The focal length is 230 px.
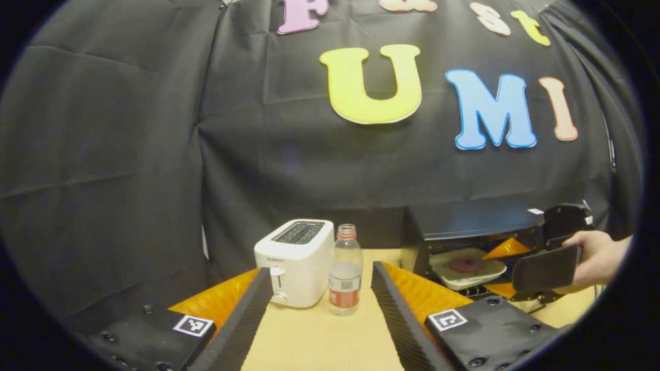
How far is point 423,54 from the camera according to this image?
61.3cm

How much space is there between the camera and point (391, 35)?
633 mm

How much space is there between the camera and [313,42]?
68.9 centimetres

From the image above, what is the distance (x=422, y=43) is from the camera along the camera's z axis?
60.8 centimetres

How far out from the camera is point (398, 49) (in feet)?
2.035

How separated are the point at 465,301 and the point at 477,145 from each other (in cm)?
71.1

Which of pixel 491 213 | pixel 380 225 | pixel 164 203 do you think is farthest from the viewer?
pixel 380 225

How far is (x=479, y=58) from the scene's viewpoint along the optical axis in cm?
55.6

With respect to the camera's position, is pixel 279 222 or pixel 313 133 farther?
pixel 279 222

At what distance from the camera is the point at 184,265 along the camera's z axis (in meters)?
0.587

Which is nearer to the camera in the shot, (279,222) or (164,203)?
(164,203)

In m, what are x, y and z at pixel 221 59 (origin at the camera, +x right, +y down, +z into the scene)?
(-0.453, -0.596, 0.701)

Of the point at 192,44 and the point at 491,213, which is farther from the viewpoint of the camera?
the point at 192,44

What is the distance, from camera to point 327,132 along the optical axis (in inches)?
27.05

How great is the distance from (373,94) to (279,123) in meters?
0.336

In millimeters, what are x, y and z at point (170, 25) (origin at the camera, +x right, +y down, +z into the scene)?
(-640, -729, 477)

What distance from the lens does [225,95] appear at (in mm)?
705

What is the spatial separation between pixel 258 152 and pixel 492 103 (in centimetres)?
86.4

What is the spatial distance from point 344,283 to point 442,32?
99.8 centimetres

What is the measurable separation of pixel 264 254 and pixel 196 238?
433mm

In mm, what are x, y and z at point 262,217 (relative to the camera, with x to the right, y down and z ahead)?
(-247, 138, 781)

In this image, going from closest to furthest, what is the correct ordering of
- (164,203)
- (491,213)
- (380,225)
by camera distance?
(491,213)
(164,203)
(380,225)

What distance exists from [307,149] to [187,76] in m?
0.569
